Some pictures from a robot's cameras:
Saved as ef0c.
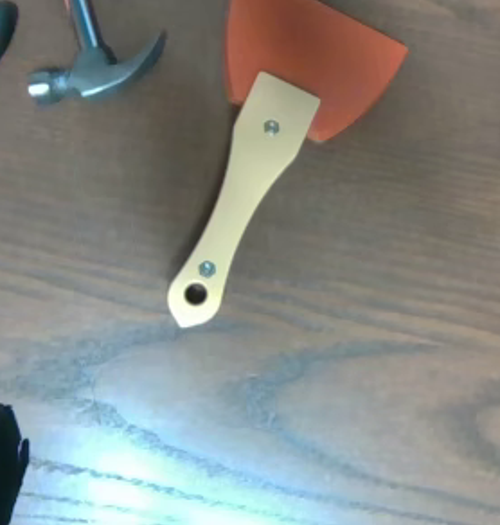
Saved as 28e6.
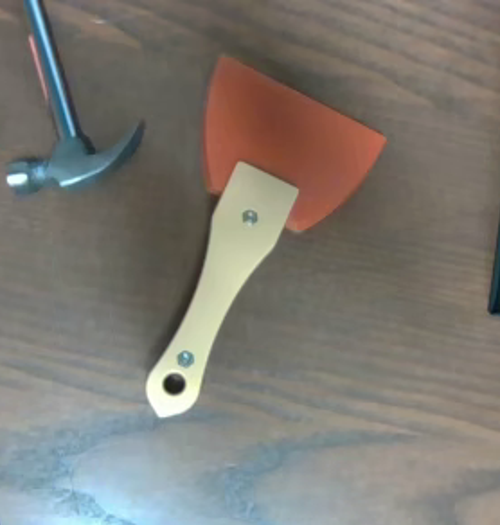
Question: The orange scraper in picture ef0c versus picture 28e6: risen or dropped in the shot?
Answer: Risen

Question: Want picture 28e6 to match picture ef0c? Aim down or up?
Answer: Down

